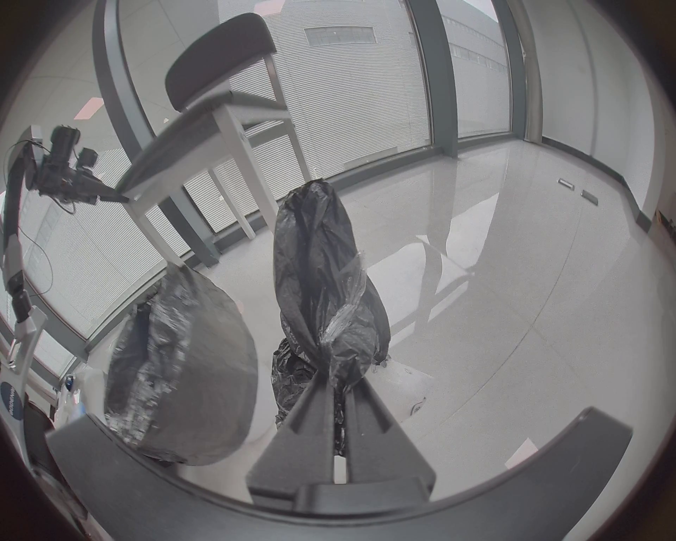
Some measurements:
<question>How far back from the lens is the spot at pixel (499, 214)?
[A] 466 mm [B] 953 mm [C] 111 mm [D] 227 mm</question>
<answer>[A]</answer>
<question>From the camera's viewpoint, is the spot at pixel (323, 139) closer in than the spot at pixel (415, 307)?
[A] Yes [B] No</question>
<answer>[B]</answer>
<question>The spot at pixel (472, 410) or the spot at pixel (367, 154): which one is farther away from the camera?
[A] the spot at pixel (472, 410) [B] the spot at pixel (367, 154)</question>
<answer>[B]</answer>
<question>Along the viewing direction, how far away is the spot at pixel (182, 296)?
[A] 399 mm [B] 856 mm [C] 1834 mm [D] 186 mm</question>
<answer>[D]</answer>
<question>How far into the scene is the spot at pixel (474, 209), counting from the camera?
[A] 772 mm [B] 513 mm</question>
<answer>[B]</answer>
<question>What is the direct line distance between the spot at pixel (474, 209) and the spot at pixel (367, 154)?
[A] 312 mm [B] 635 mm [C] 1291 mm [D] 2627 mm</question>
<answer>[B]</answer>
